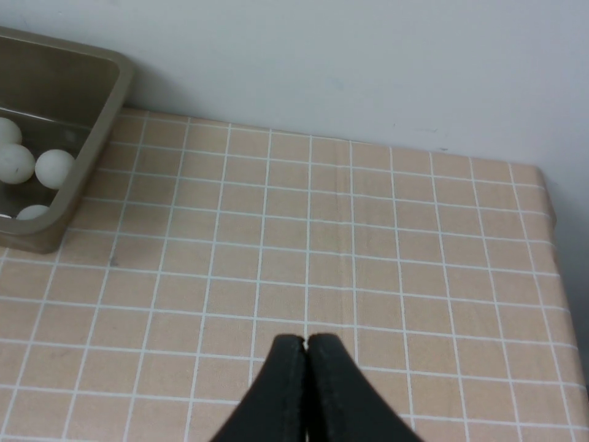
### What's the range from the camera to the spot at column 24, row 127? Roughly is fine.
It's 61 cm away.

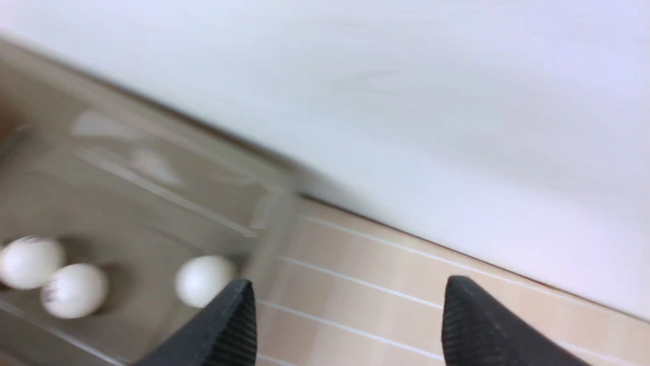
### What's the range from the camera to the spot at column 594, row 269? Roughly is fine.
It's 33 cm away.

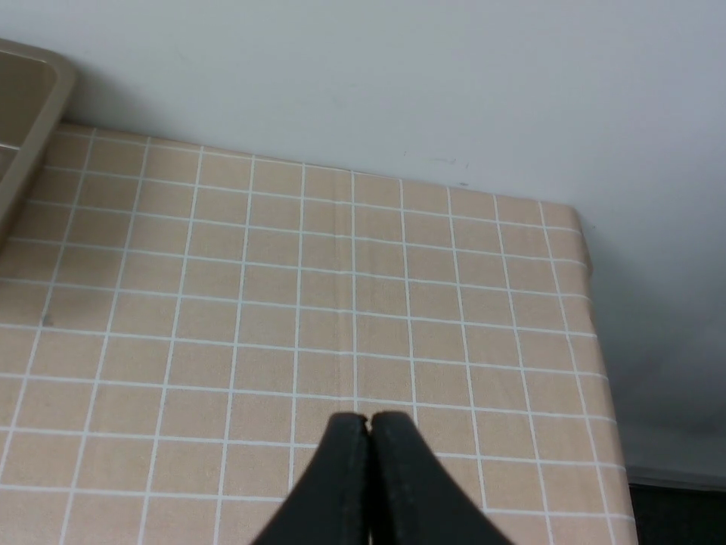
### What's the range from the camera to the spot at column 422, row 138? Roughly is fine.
It's 63 cm away.

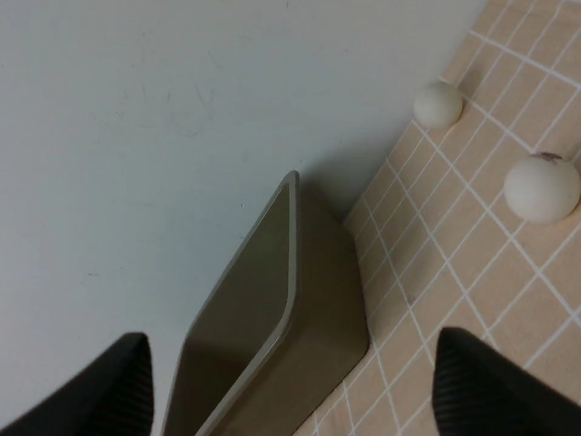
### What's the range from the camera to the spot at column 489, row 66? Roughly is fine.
It's 47 cm away.

